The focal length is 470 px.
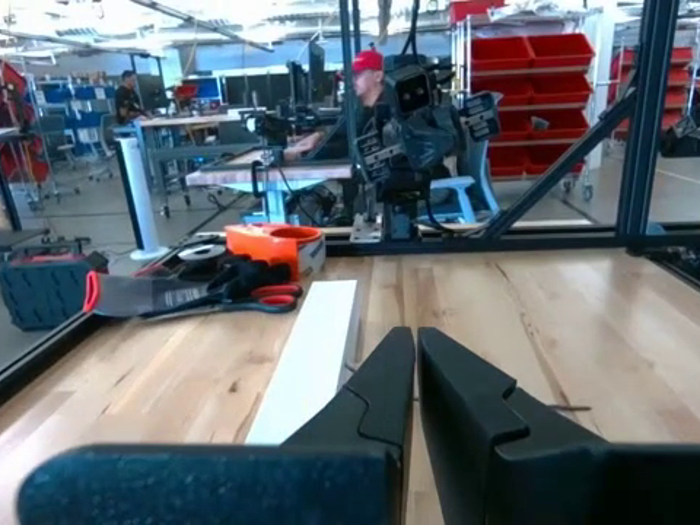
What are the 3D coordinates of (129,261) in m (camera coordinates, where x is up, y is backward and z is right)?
(0.004, -3.186, -1.454)

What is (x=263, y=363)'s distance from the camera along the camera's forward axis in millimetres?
478

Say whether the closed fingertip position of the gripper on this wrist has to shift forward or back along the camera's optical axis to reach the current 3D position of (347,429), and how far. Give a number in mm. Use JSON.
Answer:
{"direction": "back", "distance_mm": 49}

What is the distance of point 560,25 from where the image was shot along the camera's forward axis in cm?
360.4

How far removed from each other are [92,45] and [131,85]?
1.615 ft

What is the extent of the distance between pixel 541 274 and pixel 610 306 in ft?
0.396

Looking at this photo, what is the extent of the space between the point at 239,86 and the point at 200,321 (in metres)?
4.159

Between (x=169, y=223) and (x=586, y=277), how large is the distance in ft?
12.324

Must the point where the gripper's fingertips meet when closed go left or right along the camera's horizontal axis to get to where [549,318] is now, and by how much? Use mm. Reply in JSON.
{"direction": "right", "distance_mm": 212}

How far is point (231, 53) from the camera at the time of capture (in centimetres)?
444.7

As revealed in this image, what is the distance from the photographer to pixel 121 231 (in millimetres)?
3808

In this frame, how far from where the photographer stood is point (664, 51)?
2.045ft

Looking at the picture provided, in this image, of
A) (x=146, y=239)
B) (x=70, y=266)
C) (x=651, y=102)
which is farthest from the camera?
(x=146, y=239)

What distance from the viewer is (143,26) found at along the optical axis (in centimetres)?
438.6

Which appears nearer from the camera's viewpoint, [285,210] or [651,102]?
[651,102]

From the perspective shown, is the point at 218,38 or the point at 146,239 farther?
the point at 218,38

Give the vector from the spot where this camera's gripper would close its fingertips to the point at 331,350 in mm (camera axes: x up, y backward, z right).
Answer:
(-53, -284, -31)

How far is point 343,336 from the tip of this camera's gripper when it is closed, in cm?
31.0

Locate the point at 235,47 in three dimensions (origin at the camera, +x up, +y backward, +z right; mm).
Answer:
(1989, -4428, -1054)

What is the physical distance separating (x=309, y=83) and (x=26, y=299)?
2.283 meters

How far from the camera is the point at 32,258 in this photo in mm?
2872

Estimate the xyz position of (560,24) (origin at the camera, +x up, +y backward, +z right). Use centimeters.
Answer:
(186.3, -359.4, 164.6)

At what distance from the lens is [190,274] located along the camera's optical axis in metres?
0.693

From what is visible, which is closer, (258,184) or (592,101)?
(258,184)

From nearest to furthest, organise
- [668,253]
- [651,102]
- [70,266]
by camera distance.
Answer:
[651,102] < [668,253] < [70,266]

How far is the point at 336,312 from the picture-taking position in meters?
0.457

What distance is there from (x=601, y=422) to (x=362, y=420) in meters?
0.369
